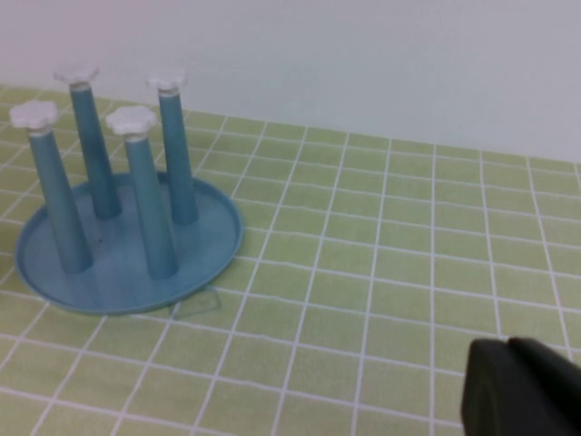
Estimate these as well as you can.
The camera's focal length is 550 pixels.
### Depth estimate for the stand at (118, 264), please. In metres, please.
0.420 metres

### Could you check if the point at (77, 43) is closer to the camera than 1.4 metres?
yes

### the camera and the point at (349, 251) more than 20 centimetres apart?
yes

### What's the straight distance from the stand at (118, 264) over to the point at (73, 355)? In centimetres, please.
8.1 centimetres

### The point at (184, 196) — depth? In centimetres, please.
45.3 centimetres

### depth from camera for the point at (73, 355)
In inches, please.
14.2 inches

